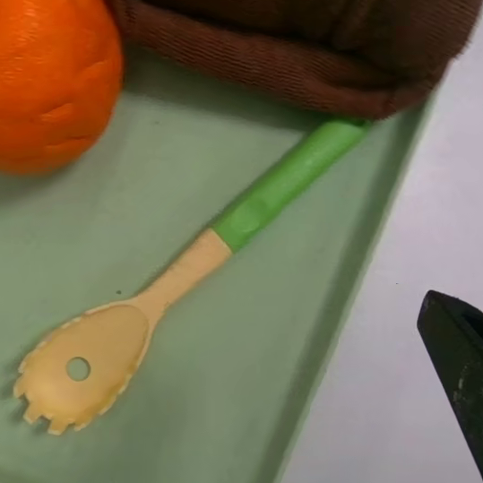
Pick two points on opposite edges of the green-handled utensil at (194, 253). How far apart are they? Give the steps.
Physical size ~ 16.5 cm
Edges: (28, 421), (327, 121)
Size in the image = sqrt((327 - 28)**2 + (421 - 121)**2) = 424 px
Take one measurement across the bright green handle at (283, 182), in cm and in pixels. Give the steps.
Physical size ~ 6.7 cm
Edges: (222, 239), (351, 121)
Size in the image = sqrt((351 - 222)**2 + (239 - 121)**2) = 175 px
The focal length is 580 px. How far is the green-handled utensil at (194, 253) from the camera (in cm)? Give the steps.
Distance from the camera = focal length * physical size / size in the image = 580 * 16.5 / 424 = 22.6 cm
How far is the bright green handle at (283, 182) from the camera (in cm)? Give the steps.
Distance from the camera = focal length * physical size / size in the image = 580 * 6.7 / 175 = 22.2 cm
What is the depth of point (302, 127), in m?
0.23
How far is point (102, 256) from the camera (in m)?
0.23
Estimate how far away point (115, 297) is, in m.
0.23
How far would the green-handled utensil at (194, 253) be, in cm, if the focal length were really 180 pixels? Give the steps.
Distance from the camera = focal length * physical size / size in the image = 180 * 16.5 / 424 = 7.0 cm
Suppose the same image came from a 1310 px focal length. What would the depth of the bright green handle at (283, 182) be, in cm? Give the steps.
Distance from the camera = focal length * physical size / size in the image = 1310 * 6.7 / 175 = 50.2 cm
